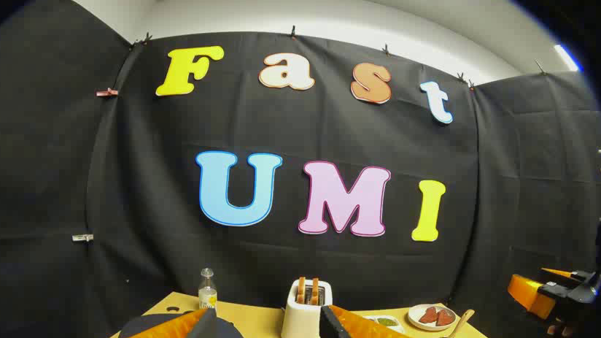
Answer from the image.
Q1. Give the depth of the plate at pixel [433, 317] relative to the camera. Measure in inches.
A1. 23.1 in

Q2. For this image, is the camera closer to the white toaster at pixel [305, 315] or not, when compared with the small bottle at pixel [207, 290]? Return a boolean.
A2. true

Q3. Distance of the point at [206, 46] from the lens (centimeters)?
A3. 97.2 cm

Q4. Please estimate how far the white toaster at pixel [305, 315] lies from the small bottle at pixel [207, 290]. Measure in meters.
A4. 0.335 m

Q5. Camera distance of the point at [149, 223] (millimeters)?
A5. 758 mm

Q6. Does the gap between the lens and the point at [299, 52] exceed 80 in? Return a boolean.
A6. false

